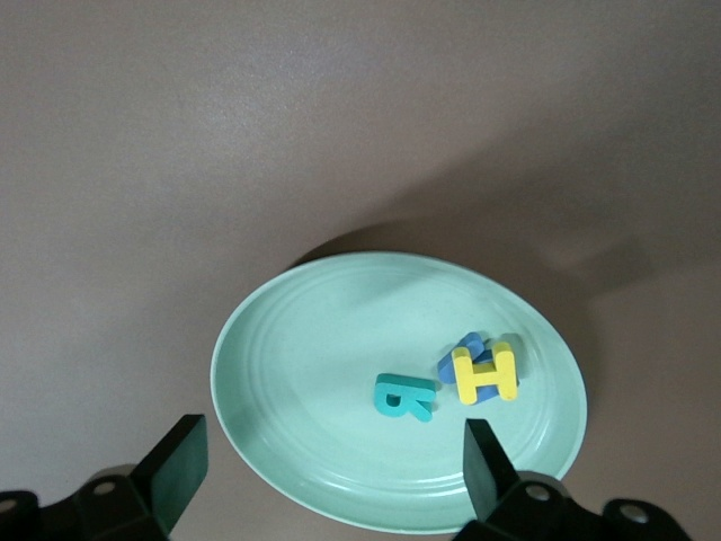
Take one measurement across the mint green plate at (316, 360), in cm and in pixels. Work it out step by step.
Real span ≈ 19.2 cm
Edges: (216, 347), (583, 439)
Apparent span = √((583 - 216)² + (439 - 347)²) = 378 px
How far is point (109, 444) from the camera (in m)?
0.331
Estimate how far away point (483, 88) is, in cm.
17.7
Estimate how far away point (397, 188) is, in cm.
20.2
